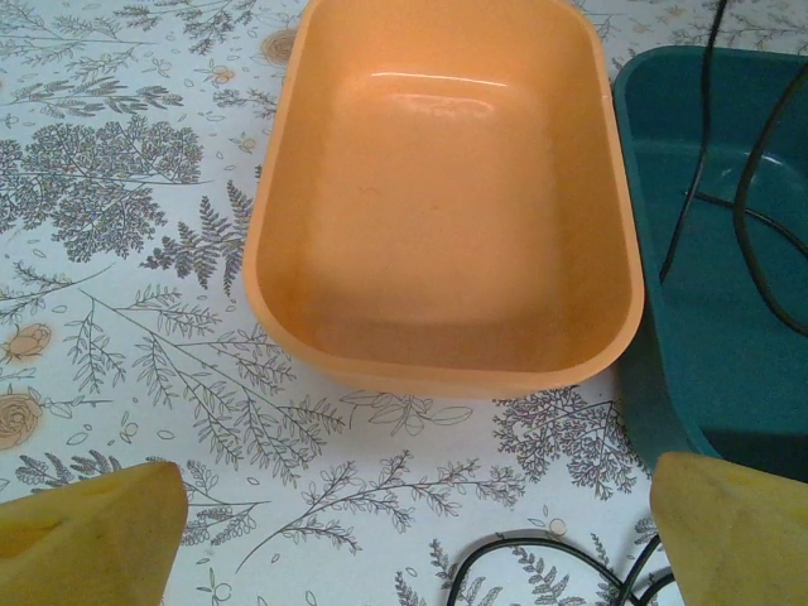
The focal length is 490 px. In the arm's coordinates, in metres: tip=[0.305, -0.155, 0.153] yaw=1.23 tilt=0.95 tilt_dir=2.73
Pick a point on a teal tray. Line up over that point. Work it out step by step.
Teal tray: at (713, 373)
Where the gripper would land: (388, 529)
Gap right in the picture: about 0.166 m
Gap up in the picture: about 0.073 m
Picture right, in the arm's axes = (cos(yaw), sin(yaw)) = (cos(1.23), sin(1.23)) = (0.334, 0.942)
Picture up, in the arm's axes = (-sin(yaw), cos(yaw)) = (-0.942, 0.334)
Move = gap right * picture right + gap up * picture up = 0.166 * (0.334, 0.942) + 0.073 * (-0.942, 0.334) = (-0.013, 0.181) m
New position = tip + move = (0.305, -0.155) + (-0.013, 0.181) = (0.292, 0.026) m
Length of the move = sqrt((-0.013)^2 + 0.181^2) = 0.181 m
Lined up to begin with (within 0.02 m)? 0.181 >= 0.02, so no
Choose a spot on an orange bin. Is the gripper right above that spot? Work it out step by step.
Orange bin: at (442, 245)
Where the gripper would land: (388, 529)
Gap right in the picture: about 0.027 m
Gap up in the picture: about 0.144 m
Picture right, in the arm's axes = (cos(yaw), sin(yaw)) = (cos(1.23), sin(1.23)) = (0.334, 0.942)
Picture up, in the arm's axes = (-sin(yaw), cos(yaw)) = (-0.942, 0.334)
Move = gap right * picture right + gap up * picture up = 0.027 * (0.334, 0.942) + 0.144 * (-0.942, 0.334) = (-0.127, 0.074) m
New position = tip + move = (0.305, -0.155) + (-0.127, 0.074) = (0.178, -0.081) m
Length of the move = sqrt((-0.127)^2 + 0.074^2) = 0.147 m
Lined up (within 0.02 m)? 0.147 >= 0.02, so no
